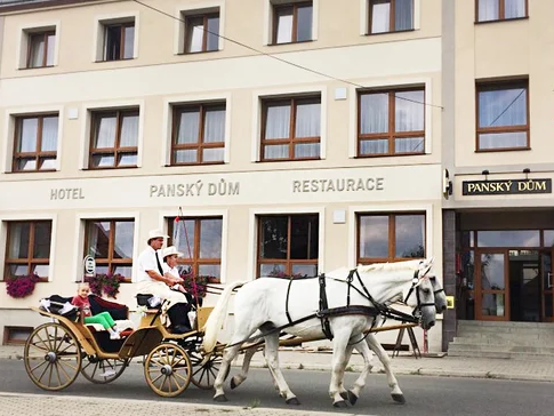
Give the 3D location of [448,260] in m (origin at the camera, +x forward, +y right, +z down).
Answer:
(17.67, 4.10, 1.24)

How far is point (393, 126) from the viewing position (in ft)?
61.8

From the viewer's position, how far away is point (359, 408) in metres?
9.03

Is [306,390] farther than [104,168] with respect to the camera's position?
No

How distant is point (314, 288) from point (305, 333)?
0.59m

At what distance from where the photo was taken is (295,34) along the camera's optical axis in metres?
20.2

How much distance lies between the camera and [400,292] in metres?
9.17

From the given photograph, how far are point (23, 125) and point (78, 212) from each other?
12.3 ft

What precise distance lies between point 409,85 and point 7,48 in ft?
40.7

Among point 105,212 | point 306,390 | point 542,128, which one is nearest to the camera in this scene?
point 306,390

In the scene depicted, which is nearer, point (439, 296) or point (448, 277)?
point (439, 296)

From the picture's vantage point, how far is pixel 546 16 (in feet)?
58.1

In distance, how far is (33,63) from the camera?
22.8 m

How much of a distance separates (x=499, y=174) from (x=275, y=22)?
24.5 ft

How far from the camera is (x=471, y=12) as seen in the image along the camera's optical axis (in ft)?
60.2

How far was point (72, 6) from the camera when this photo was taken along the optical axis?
22.0 m

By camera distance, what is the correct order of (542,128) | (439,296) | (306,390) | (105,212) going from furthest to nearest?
(105,212) → (542,128) → (306,390) → (439,296)

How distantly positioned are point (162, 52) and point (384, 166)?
23.7ft

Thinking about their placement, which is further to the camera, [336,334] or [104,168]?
[104,168]

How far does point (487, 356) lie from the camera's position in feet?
55.0

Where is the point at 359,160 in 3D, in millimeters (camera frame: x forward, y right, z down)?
(18708, 2085, -1202)

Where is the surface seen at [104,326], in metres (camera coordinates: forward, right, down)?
(10.54, -2.46, 1.68)

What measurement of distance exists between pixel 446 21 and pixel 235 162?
6501 millimetres
